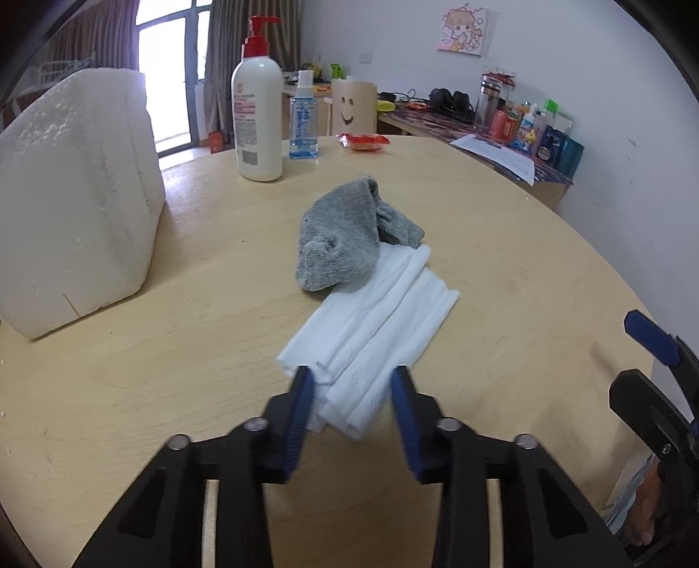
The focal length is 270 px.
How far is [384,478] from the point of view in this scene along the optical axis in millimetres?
100

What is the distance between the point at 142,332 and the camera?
13.2cm

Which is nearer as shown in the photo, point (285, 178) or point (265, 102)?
point (265, 102)

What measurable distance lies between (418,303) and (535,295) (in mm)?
118

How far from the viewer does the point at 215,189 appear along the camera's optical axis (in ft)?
0.841

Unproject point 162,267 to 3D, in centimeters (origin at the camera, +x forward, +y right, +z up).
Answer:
(17.0, -14.7, 2.9)

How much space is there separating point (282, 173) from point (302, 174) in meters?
0.026

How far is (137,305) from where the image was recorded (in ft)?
0.475

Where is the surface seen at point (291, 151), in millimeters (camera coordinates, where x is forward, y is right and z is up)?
(312, -81, 204)

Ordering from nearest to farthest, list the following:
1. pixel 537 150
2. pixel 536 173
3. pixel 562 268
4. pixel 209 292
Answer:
pixel 209 292, pixel 562 268, pixel 536 173, pixel 537 150

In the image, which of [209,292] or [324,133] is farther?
[324,133]

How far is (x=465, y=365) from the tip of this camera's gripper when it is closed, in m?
0.066

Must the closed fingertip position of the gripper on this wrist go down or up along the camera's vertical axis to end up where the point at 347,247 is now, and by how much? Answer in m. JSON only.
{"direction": "up", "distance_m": 0.067}

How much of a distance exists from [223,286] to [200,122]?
11.777ft

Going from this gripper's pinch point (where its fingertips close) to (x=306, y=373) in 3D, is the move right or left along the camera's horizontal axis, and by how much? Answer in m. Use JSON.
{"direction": "left", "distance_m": 0.019}

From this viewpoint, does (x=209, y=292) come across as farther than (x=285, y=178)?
No

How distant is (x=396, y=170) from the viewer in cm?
32.3

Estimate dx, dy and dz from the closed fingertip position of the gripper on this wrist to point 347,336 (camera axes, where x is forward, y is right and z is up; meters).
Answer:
(0.008, -0.002, 0.018)

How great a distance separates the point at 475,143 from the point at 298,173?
533 mm

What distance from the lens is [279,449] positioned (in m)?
0.070

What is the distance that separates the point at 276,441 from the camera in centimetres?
7.2

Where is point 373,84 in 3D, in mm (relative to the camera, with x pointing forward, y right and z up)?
(604, 65, 657)

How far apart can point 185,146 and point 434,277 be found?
3.705m

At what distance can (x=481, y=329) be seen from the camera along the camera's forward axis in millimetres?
160

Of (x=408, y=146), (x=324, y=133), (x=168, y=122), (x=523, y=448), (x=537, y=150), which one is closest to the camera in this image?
(x=523, y=448)

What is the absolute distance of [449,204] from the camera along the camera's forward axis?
0.274 metres

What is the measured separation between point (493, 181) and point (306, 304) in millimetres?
392
